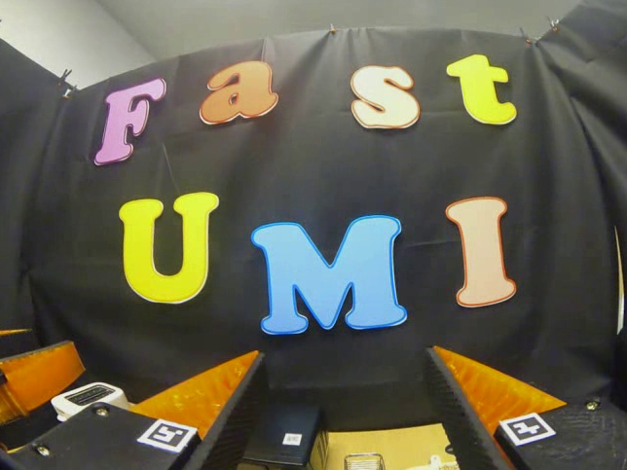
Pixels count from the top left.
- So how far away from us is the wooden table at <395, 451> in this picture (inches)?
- Approx. 21.4 in.
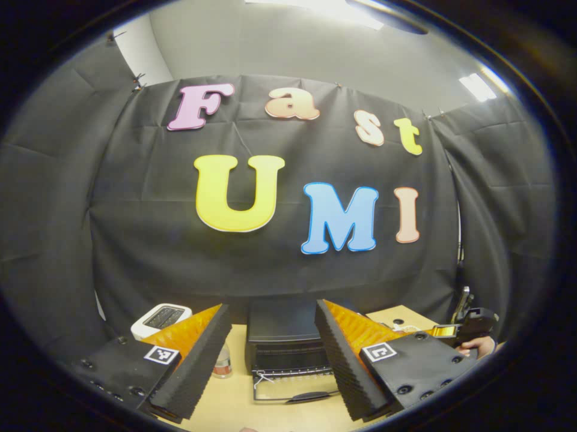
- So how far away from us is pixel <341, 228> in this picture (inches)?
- Approx. 30.0 in.
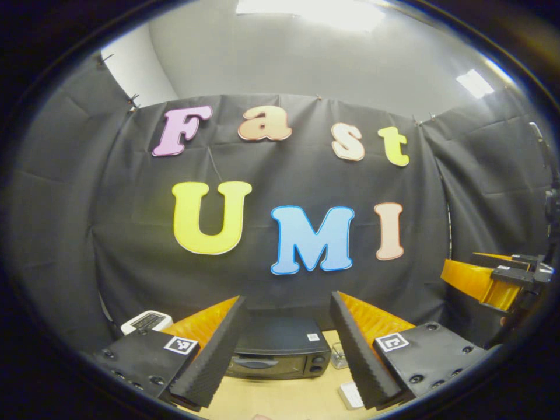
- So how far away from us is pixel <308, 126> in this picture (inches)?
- Approx. 32.9 in.
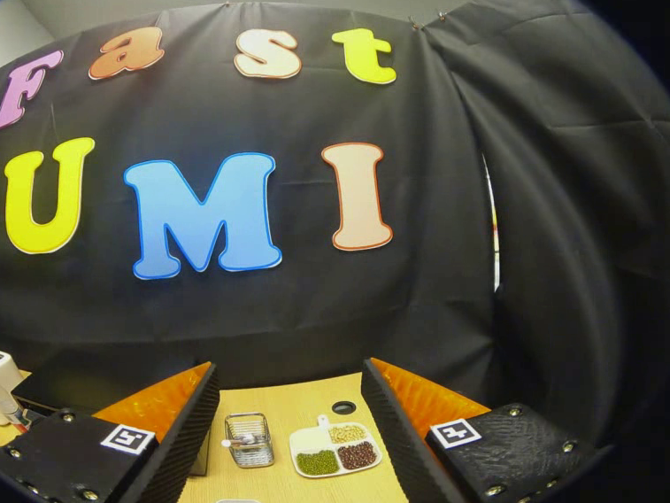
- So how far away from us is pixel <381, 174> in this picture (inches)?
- Approx. 28.5 in.
